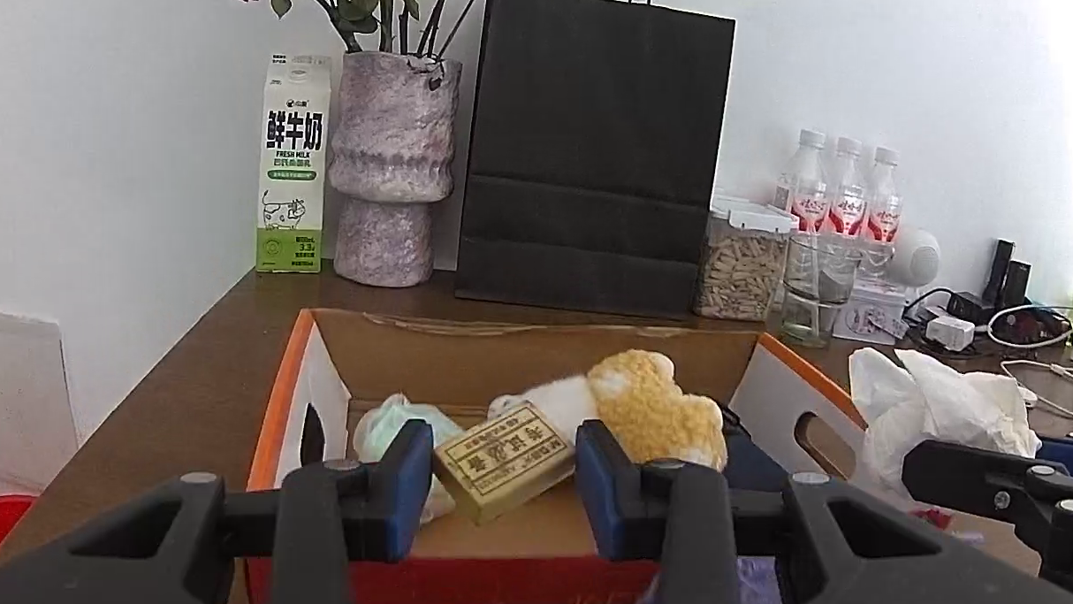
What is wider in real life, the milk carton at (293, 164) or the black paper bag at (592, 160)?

black paper bag

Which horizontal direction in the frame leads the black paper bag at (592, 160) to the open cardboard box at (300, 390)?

left

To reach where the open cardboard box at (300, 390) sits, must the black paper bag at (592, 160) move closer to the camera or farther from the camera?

closer

